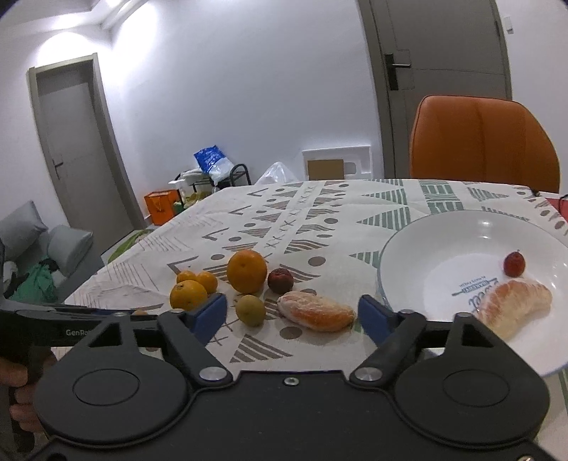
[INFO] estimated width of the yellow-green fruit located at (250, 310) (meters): 0.027
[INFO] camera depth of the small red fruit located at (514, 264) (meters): 0.184
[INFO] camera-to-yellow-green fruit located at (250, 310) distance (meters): 0.218
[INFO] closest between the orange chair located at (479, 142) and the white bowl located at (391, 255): white bowl
